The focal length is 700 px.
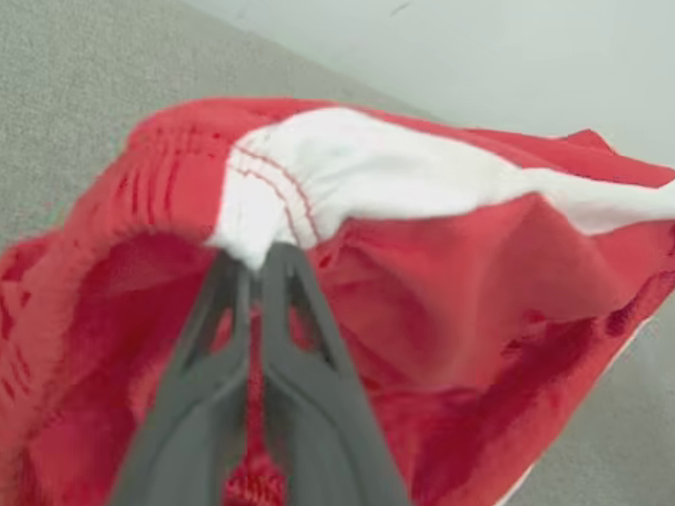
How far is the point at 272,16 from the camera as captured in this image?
1.862ft

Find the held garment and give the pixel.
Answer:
[475,269]

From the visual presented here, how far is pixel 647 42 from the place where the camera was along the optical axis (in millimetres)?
673

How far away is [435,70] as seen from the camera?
25.62 inches

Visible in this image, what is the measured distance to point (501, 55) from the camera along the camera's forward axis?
0.652 metres

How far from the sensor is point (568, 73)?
0.686 metres

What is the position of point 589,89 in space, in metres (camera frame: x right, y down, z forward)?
(0.245, -0.161, 0.708)

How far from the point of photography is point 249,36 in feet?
1.285

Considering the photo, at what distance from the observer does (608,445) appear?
36.0 cm

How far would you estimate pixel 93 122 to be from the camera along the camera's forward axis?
261 mm
